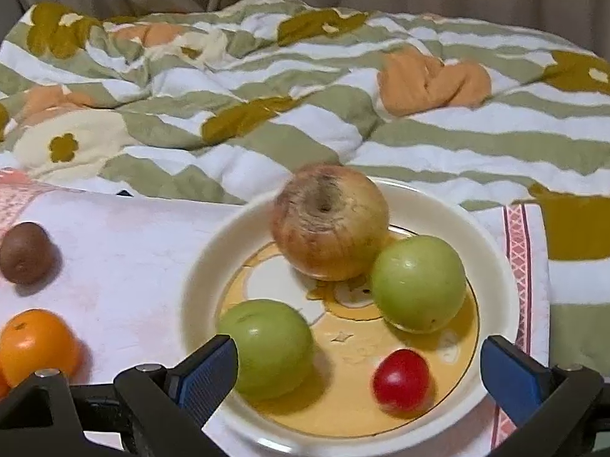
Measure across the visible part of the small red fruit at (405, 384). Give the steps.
Physical size ≈ 3.2 cm
Endpoints: (377, 403), (429, 369)
Size in the image = √((429 - 377)² + (403 - 369)²) = 62 px
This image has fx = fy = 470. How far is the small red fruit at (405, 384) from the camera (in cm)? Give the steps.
Distance = focal length × physical size / size in the image = 470 × 3.2 / 62 = 24.3 cm
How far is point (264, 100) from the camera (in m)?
0.85
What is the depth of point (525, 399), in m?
0.10
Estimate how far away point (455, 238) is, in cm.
30.4
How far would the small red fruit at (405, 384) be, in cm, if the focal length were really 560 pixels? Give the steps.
Distance = focal length × physical size / size in the image = 560 × 3.2 / 62 = 28.9 cm
